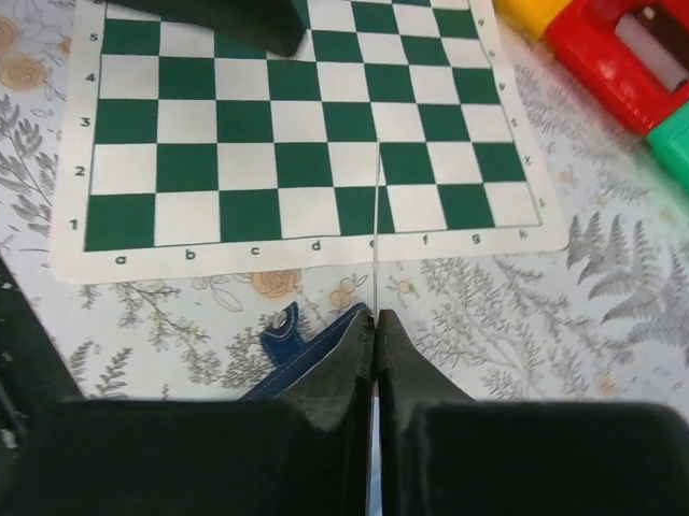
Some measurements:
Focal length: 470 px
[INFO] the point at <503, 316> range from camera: 29.5 cm
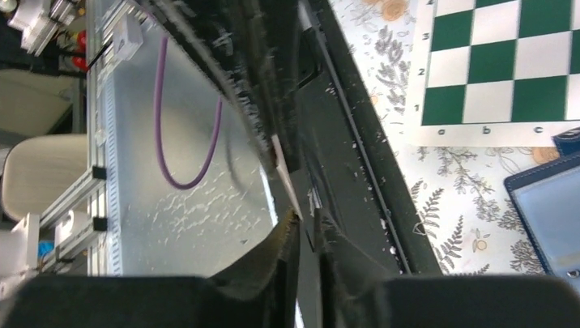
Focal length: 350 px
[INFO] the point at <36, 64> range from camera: 135.7 cm
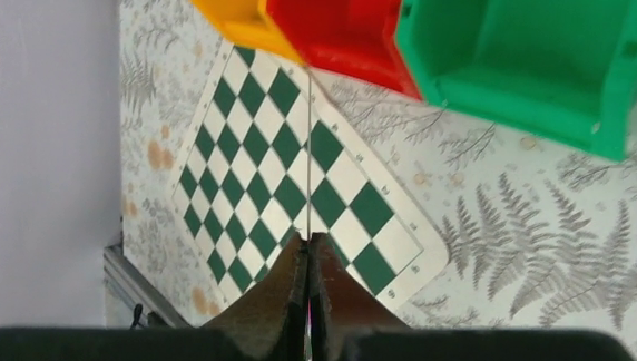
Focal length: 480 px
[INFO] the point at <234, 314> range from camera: 8.4 cm
